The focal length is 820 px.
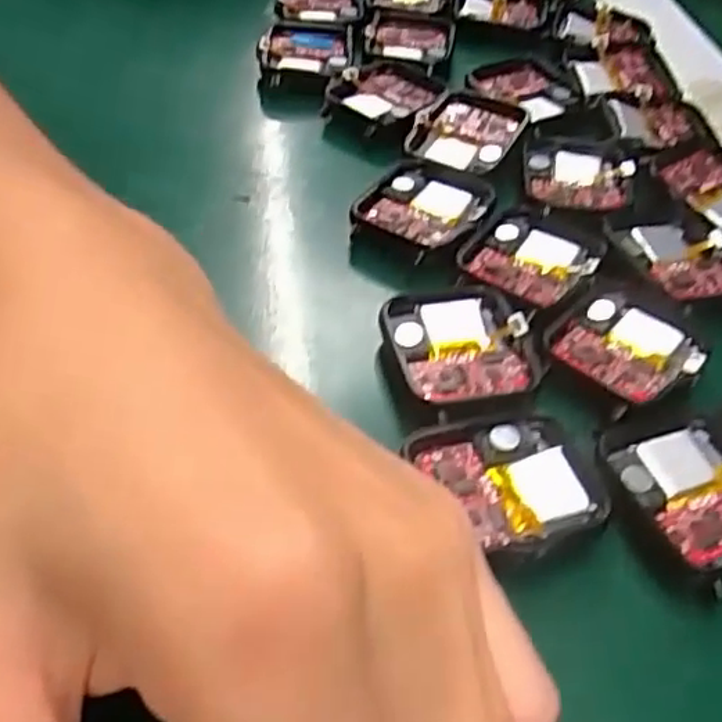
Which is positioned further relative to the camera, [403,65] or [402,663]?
[403,65]

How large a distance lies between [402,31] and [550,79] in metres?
0.072

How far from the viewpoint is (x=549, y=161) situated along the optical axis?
290 millimetres

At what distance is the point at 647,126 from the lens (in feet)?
1.014

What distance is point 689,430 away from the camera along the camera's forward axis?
0.673ft

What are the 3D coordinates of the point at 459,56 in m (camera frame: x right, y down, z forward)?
(0.041, -0.127, 0.342)

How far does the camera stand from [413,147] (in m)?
0.292

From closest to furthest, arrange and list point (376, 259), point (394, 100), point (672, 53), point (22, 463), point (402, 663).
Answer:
point (402, 663) < point (22, 463) < point (376, 259) < point (394, 100) < point (672, 53)

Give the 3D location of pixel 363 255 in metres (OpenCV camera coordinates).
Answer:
(0.001, -0.033, 0.255)

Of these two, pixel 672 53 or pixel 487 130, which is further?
pixel 672 53

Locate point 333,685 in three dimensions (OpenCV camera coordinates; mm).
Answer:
(-3, 36, 92)

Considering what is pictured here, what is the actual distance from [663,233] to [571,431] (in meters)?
0.095

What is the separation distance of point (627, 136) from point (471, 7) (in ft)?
0.385

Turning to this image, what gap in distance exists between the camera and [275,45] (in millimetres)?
337

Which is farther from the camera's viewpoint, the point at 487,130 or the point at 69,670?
the point at 487,130

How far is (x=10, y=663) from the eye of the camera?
4.49 inches

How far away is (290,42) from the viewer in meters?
0.341

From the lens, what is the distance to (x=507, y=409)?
0.204 meters

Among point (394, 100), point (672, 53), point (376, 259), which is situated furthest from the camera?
point (672, 53)

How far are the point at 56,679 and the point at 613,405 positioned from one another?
14.6 centimetres

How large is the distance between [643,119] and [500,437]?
172 mm

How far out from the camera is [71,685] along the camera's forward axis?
0.379 ft

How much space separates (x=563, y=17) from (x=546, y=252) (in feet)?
0.569
